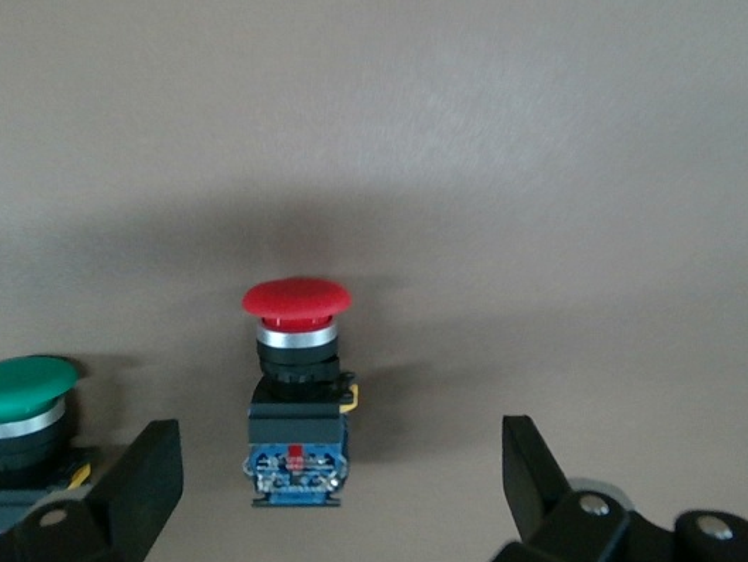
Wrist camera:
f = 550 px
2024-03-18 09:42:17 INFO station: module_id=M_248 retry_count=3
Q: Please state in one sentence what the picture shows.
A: The picture shows a red push button and a partly visible green push button on a grey surface, with black gripper jaws at the lower corners.
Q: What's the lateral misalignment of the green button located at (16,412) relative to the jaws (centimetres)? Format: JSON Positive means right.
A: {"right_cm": -12.1}
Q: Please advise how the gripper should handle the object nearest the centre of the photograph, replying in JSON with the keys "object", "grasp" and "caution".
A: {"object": "red mushroom-head push button", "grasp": "close the jaws on opposite sides of the body below the cap", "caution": "avoid pressing the cap and use gentle force on the exposed blue section"}
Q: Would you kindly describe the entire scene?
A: Two push buttons with wide, rounded caps rest on a plain grey surface, one red near the centre and one green cut off by the left edge. Each has a silver collar and a dark body, and the red one has a blue section at its base. Black gripper parts are visible at the lower left and lower right, and soft shadows fall across the surface.
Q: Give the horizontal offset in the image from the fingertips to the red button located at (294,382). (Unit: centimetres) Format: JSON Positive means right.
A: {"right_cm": -1.9}
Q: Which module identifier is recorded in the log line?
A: The recorded module identifier is M_248.
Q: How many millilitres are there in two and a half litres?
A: 2,500 millilitres
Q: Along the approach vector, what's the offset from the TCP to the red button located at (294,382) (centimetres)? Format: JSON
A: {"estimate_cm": 3.6}
